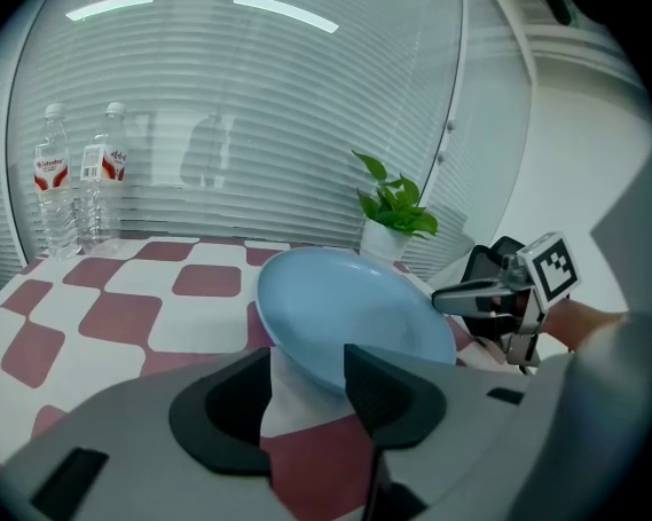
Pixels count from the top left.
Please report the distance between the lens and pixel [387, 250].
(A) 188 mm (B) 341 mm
B
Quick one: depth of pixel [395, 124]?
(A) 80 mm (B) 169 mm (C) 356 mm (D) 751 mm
C
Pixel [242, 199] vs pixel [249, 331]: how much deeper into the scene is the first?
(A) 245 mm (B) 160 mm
B
